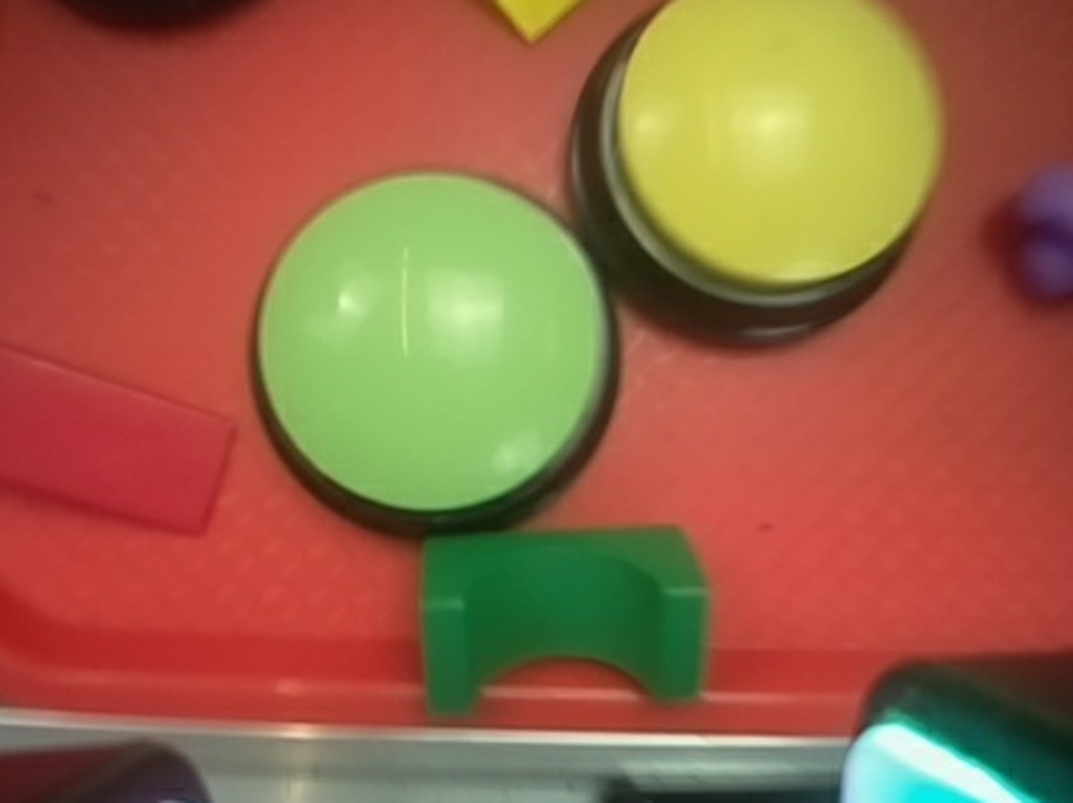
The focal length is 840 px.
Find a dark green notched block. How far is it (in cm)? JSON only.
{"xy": [513, 599], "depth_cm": 18.7}
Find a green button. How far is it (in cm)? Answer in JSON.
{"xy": [432, 321], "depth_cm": 17.3}
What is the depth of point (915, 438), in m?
0.213
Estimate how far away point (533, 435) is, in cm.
17.8
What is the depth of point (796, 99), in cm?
17.2
